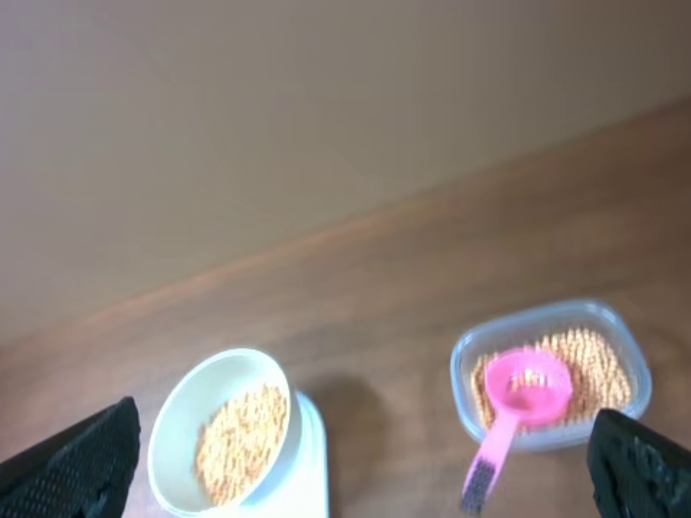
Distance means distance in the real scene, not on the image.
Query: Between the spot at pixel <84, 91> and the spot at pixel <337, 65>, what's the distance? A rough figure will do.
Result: 299 mm
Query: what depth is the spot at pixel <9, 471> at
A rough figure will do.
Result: 67 mm
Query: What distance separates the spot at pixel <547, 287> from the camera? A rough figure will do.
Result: 526 mm
